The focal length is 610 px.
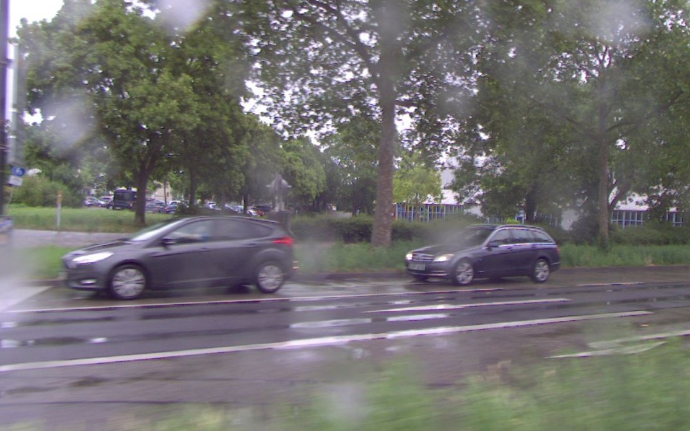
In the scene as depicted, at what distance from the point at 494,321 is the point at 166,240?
584 cm

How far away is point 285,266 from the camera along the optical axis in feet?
39.5

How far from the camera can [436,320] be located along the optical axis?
28.5ft

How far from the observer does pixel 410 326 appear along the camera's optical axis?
8081 millimetres

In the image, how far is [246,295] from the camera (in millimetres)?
10903

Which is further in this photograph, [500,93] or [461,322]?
[500,93]

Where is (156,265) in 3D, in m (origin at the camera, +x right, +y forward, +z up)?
(-3.25, 10.62, -0.83)

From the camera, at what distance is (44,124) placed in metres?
31.2

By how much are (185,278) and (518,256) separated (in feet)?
28.5

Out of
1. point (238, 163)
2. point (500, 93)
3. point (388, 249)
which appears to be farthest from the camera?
point (238, 163)

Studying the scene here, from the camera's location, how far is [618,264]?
22423 millimetres

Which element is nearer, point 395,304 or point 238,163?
point 395,304

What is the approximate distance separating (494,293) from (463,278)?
227 centimetres

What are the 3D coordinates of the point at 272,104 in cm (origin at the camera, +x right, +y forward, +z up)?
(-281, 2368, 410)

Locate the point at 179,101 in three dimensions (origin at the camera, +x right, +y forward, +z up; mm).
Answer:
(-9599, 35847, 6394)

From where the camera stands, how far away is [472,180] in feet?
144

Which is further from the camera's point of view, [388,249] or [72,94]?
[72,94]

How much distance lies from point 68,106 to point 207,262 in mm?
22047

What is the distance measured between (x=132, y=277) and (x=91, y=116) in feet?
78.8

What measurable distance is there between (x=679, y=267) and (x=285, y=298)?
21.7 meters

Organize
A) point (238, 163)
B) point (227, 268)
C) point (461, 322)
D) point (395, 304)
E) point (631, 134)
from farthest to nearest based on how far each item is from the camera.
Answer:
point (238, 163) → point (631, 134) → point (227, 268) → point (395, 304) → point (461, 322)

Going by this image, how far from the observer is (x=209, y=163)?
36722 millimetres

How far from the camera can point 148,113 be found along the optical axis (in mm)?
29438
